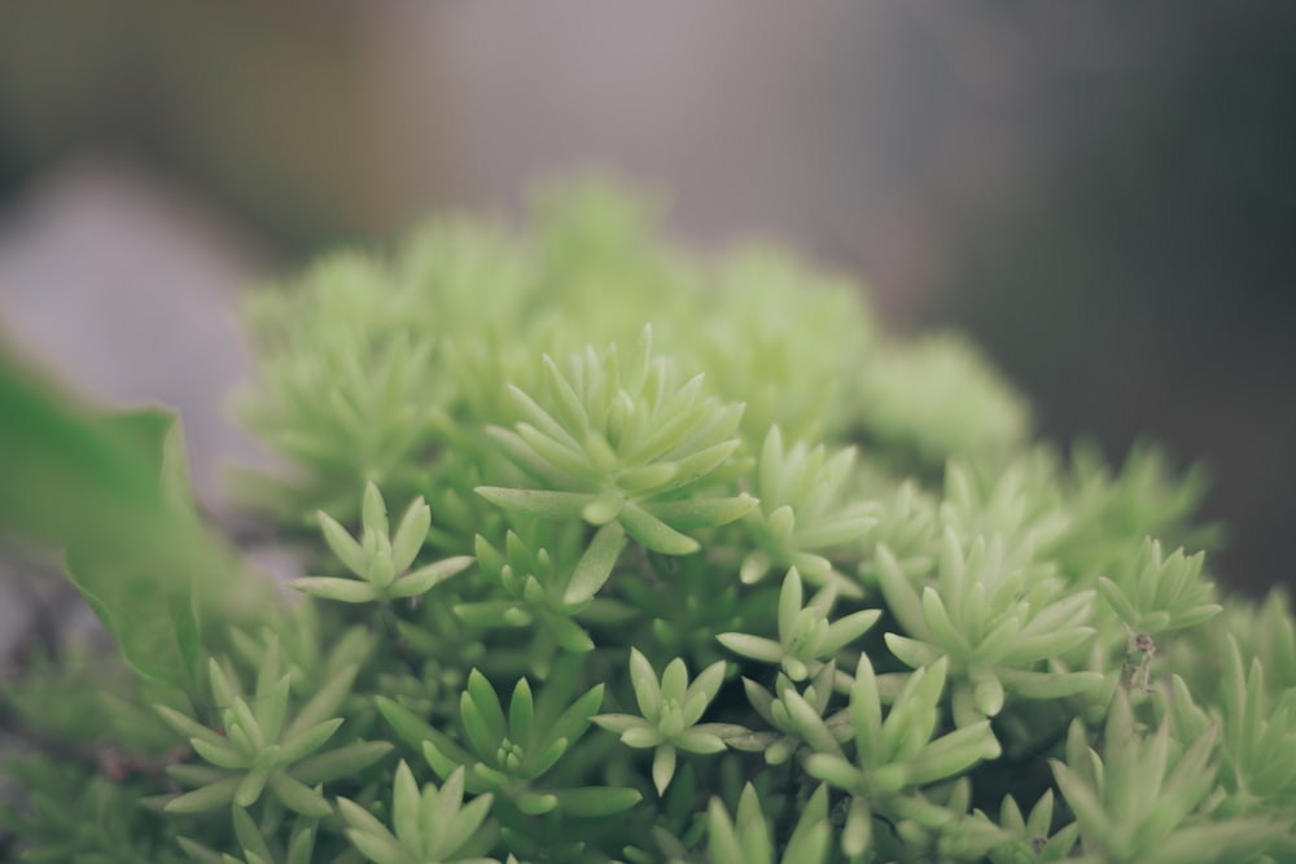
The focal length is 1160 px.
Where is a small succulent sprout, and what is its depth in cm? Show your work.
Location: (622, 450)
Endpoints: (490, 429), (754, 501)
Apparent size = sqrt((754 - 490)^2 + (501 - 429)^2) = 274 px
Actual size: about 2.4 cm
Distance from the camera = focal length * actual size / apparent size = 1160 * 2.4 / 274 = 10.2 cm
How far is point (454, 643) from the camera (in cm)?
11.0
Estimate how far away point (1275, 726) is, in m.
0.10
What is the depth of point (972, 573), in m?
0.10
